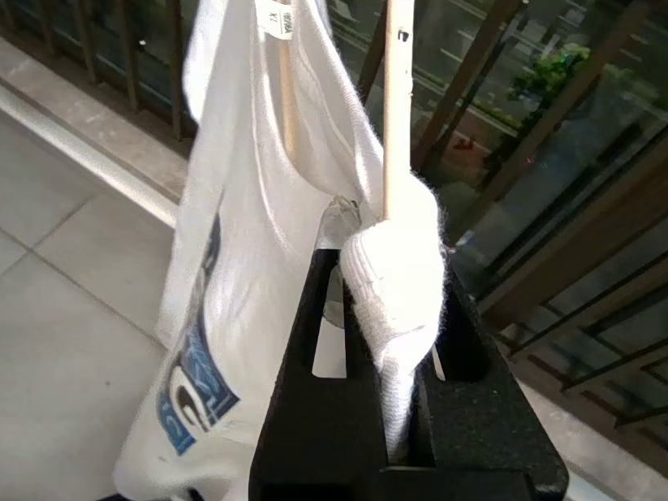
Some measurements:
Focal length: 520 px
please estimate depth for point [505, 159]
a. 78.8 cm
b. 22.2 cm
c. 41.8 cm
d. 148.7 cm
a
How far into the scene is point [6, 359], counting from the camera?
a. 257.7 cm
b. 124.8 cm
b
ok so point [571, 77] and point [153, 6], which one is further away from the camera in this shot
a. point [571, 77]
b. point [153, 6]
b
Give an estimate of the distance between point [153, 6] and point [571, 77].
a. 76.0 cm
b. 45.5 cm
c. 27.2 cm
a
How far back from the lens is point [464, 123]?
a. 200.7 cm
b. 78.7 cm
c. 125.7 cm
b
